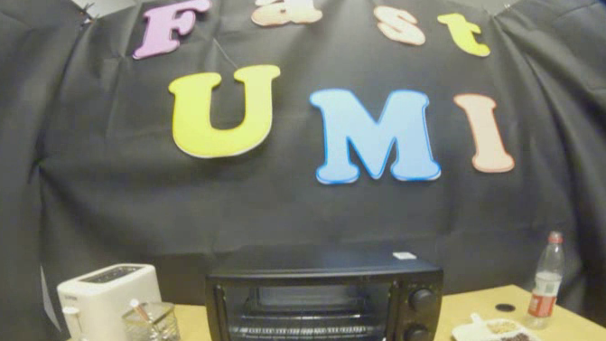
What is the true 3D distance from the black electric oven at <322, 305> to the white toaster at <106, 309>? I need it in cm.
around 46.7 centimeters
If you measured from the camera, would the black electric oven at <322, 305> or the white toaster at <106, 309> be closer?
the white toaster
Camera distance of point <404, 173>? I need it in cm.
around 81.3 centimeters
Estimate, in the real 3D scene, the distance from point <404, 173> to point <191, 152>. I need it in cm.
around 61.8 centimeters
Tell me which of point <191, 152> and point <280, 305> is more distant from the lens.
point <191, 152>
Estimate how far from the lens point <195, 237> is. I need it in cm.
around 75.2 centimeters
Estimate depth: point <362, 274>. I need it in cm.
around 38.3 centimeters
